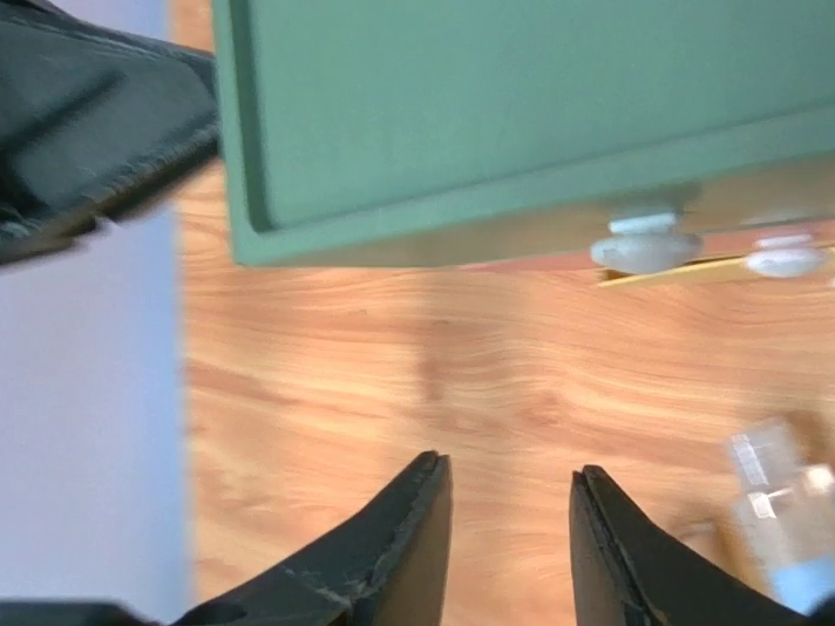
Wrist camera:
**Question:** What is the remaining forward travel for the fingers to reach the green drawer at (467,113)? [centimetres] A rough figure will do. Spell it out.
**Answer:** Four centimetres

